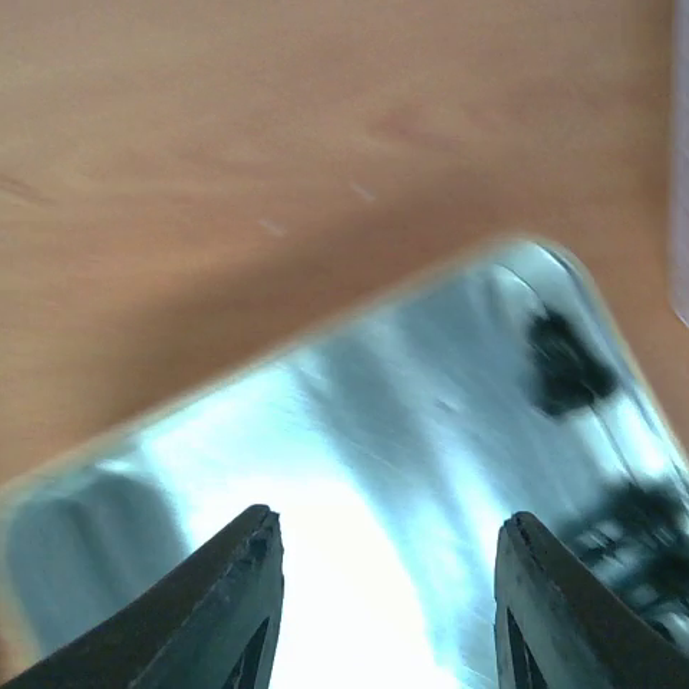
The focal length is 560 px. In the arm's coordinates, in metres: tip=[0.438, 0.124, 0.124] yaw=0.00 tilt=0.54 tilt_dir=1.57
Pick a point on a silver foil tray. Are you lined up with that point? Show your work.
Silver foil tray: pixel (392, 434)
Going straight down, the gripper lands at: (397, 448)
Error right in the picture ≈ -0.002 m
Error up in the picture ≈ 0.005 m
Picture right, in the arm's axes = (cos(yaw), sin(yaw)) = (cos(0.00), sin(0.00)) = (1.000, 0.000)
Picture up, in the arm's axes = (-sin(yaw), cos(yaw)) = (0.000, 1.000)
Move = error right × picture right + error up × picture up = -0.002 × (1.000, 0.000) + 0.005 × (0.000, 1.000) = (-0.002, 0.005) m
Target = tip + move = (0.438, 0.124) + (-0.002, 0.005) = (0.436, 0.129) m
Distance to move = √((-0.002)² + 0.005²) = 0.005 m
Lined up (within 0.02 m)? 0.005 < 0.02, so yes
